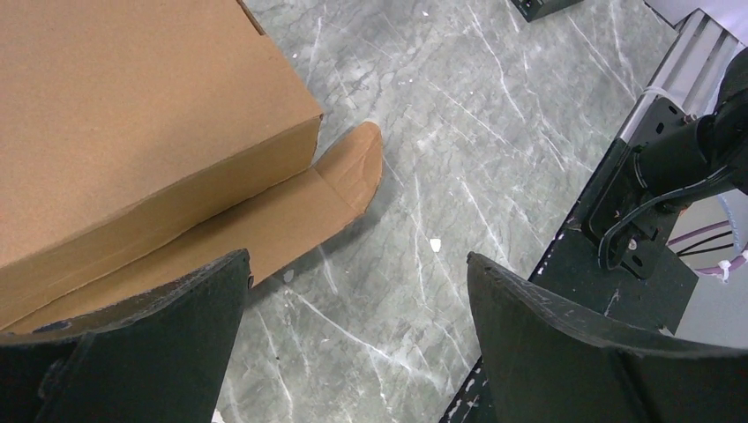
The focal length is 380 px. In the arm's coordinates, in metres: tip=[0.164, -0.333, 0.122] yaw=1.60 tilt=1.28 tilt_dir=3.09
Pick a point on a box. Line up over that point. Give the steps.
Box: pixel (162, 114)
Where the gripper would land: (317, 299)
Error right in the picture ≈ -0.094 m
Error up in the picture ≈ 0.077 m
Picture right, in the arm's axes = (cos(yaw), sin(yaw)) = (cos(1.60), sin(1.60)) = (-0.029, 1.000)
Picture up, in the arm's axes = (-sin(yaw), cos(yaw)) = (-1.000, -0.029)
Move = error right × picture right + error up × picture up = -0.094 × (-0.029, 1.000) + 0.077 × (-1.000, -0.029) = (-0.074, -0.096) m
Target = tip + move = (0.164, -0.333) + (-0.074, -0.096) = (0.090, -0.429) m
Distance to move = √((-0.074)² + (-0.096)²) = 0.121 m
Already lined up (within 0.02 m)? 0.121 ≥ 0.02, so no
